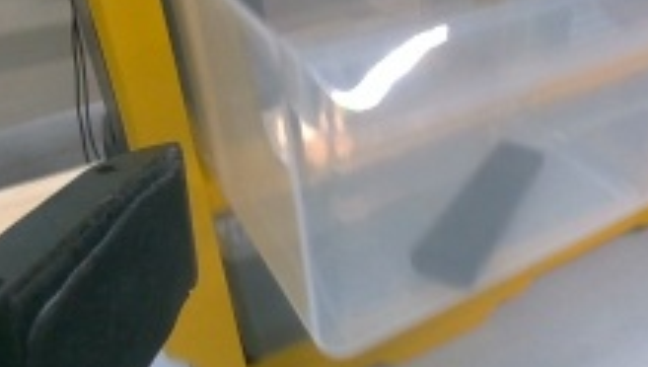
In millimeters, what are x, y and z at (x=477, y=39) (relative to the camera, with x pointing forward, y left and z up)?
(126, -31, 29)

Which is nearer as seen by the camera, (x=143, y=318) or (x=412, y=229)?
(x=143, y=318)

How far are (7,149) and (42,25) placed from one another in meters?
0.450

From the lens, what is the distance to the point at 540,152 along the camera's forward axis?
6.30 inches

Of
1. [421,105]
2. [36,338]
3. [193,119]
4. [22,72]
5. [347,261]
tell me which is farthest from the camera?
[22,72]

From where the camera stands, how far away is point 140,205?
8.4cm

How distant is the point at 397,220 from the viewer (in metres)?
0.152

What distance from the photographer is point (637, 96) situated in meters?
0.161

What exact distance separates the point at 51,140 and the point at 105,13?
1631 millimetres

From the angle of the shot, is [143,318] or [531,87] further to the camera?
[531,87]

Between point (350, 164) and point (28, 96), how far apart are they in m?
1.420

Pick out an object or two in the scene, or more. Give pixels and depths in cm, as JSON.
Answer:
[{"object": "drawer", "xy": [448, 113], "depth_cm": 13.7}]

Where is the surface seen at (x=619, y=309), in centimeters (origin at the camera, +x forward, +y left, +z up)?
(30.5, -14.6, -6.3)

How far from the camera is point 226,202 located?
217mm

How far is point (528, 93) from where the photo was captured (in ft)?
0.473

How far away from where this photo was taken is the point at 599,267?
0.328 m

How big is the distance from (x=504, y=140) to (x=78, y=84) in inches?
55.59

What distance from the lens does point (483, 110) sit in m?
0.142
